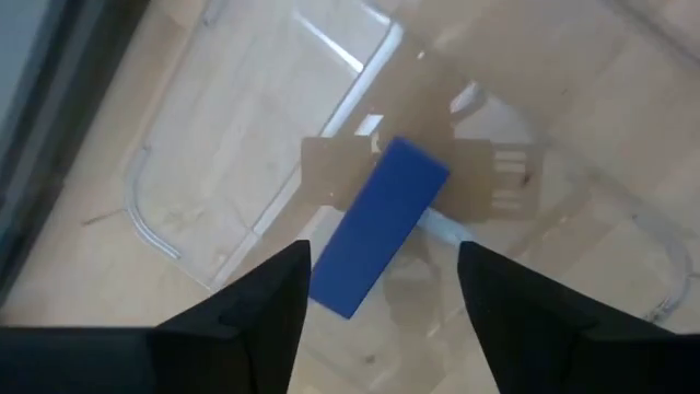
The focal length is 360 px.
So how far away from us is the dark blue bar at (376, 223) in this picture? Roughly is fine.
13 cm
